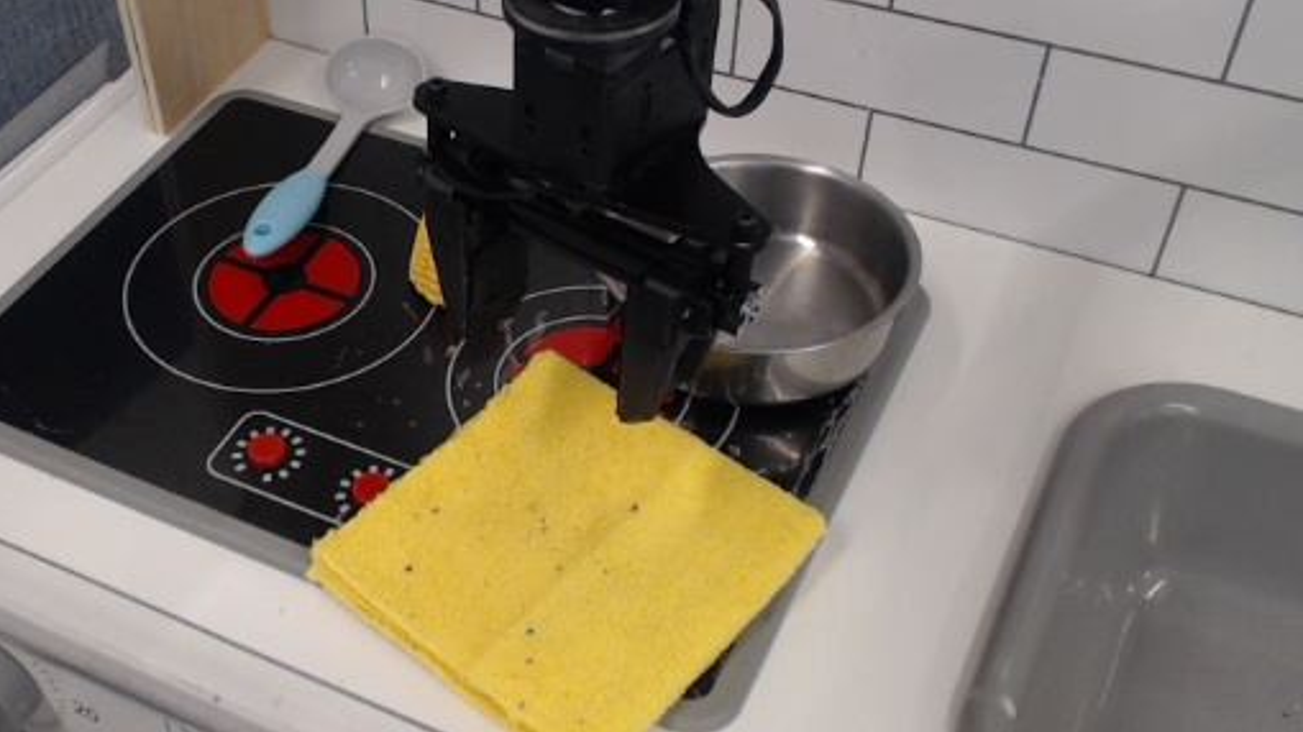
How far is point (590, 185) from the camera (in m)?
0.365
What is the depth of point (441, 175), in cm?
39.7
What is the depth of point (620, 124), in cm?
35.6
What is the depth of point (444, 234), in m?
0.406
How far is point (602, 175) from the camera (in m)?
0.362
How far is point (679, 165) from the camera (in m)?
0.375
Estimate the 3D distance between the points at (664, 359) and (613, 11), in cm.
8.7
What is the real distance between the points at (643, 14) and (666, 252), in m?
0.059
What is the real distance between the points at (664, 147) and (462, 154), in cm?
5.3
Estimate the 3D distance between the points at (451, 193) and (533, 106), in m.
0.041
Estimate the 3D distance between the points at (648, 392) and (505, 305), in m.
0.064
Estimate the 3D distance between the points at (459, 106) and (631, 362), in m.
0.078
